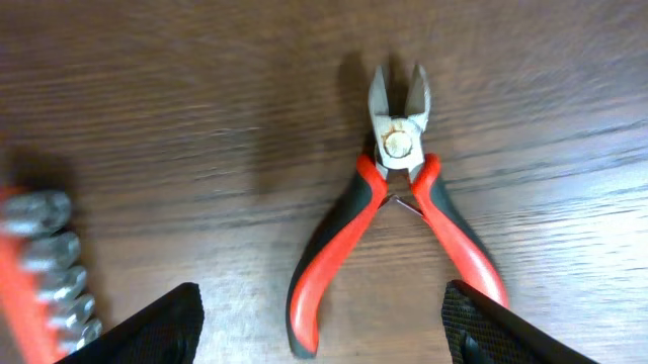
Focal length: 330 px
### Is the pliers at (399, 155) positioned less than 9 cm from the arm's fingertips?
yep

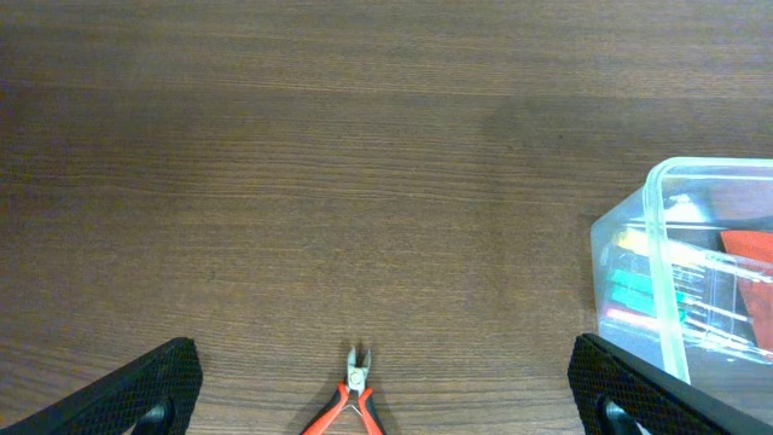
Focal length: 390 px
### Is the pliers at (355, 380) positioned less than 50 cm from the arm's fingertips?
yep

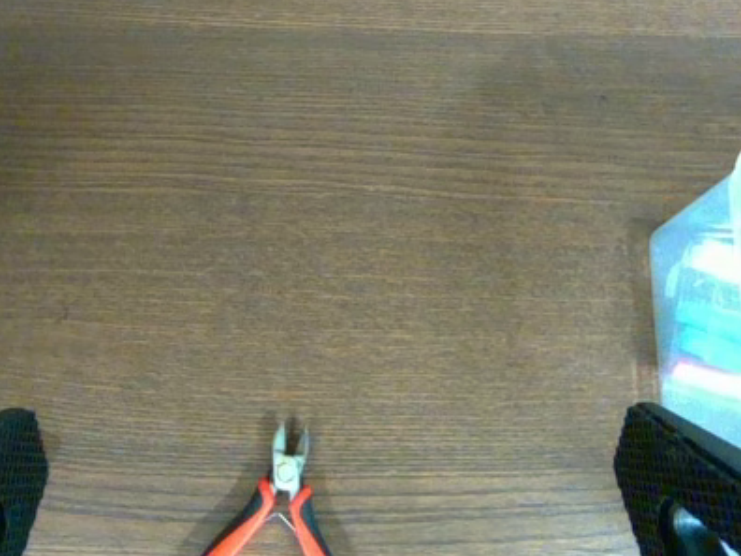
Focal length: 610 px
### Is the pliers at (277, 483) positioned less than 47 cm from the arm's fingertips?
yep

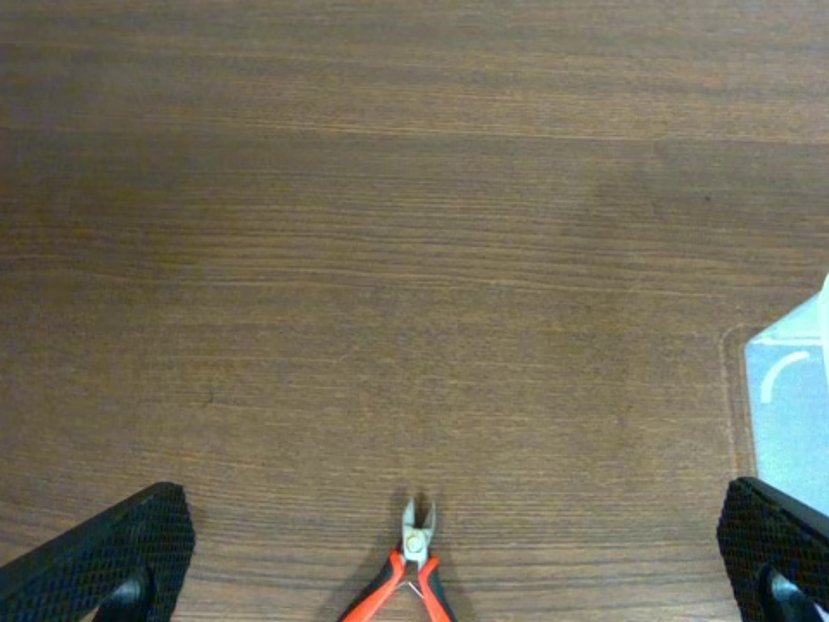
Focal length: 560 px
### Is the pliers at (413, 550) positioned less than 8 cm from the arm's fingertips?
nope

